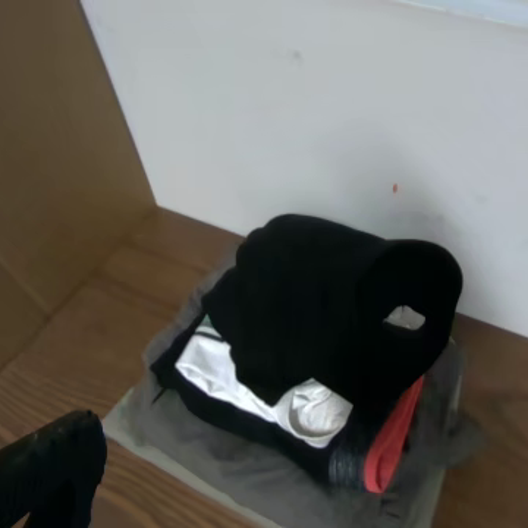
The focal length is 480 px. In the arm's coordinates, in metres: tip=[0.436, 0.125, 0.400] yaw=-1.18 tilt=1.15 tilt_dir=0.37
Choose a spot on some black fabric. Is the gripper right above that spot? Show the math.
Black fabric: pixel (301, 302)
Going straight down, the gripper lands: below the picture
Error right in the picture ≈ -0.017 m
Error up in the picture ≈ 0.222 m
Picture right, in the arm's axes = (cos(yaw), sin(yaw)) = (cos(-1.18), sin(-1.18)) = (0.381, -0.925)
Picture up, in the arm's axes = (-sin(yaw), cos(yaw)) = (0.925, 0.381)
Move = error right × picture right + error up × picture up = -0.017 × (0.381, -0.925) + 0.222 × (0.925, 0.381) = (0.199, 0.100) m
Goal = tip + move = (0.436, 0.125) + (0.199, 0.100) = (0.635, 0.225) m
Distance to move = √(0.199² + 0.100²) = 0.223 m
Lined up (within 0.02 m)? 0.223 ≥ 0.02, so no
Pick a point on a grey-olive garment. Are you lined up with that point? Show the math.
Grey-olive garment: pixel (238, 467)
Going straight down, the gripper lands: below the picture
Error right in the picture ≈ -0.069 m
Error up in the picture ≈ 0.100 m
Picture right, in the arm's axes = (cos(yaw), sin(yaw)) = (cos(-1.18), sin(-1.18)) = (0.381, -0.925)
Picture up, in the arm's axes = (-sin(yaw), cos(yaw)) = (0.925, 0.381)
Move = error right × picture right + error up × picture up = -0.069 × (0.381, -0.925) + 0.100 × (0.925, 0.381) = (0.066, 0.102) m
Goal = tip + move = (0.436, 0.125) + (0.066, 0.102) = (0.502, 0.227) m
Distance to move = √(0.066² + 0.102²) = 0.121 m
Lined up (within 0.02 m)? 0.121 ≥ 0.02, so no
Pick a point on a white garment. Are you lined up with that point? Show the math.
White garment: pixel (310, 411)
Going straight down, the gripper lands: below the picture
Error right in the picture ≈ -0.006 m
Error up in the picture ≈ 0.139 m
Picture right, in the arm's axes = (cos(yaw), sin(yaw)) = (cos(-1.18), sin(-1.18)) = (0.381, -0.925)
Picture up, in the arm's axes = (-sin(yaw), cos(yaw)) = (0.925, 0.381)
Move = error right × picture right + error up × picture up = -0.006 × (0.381, -0.925) + 0.139 × (0.925, 0.381) = (0.126, 0.059) m
Goal = tip + move = (0.436, 0.125) + (0.126, 0.059) = (0.562, 0.184) m
Distance to move = √(0.126² + 0.059²) = 0.139 m
Lined up (within 0.02 m)? 0.139 ≥ 0.02, so no
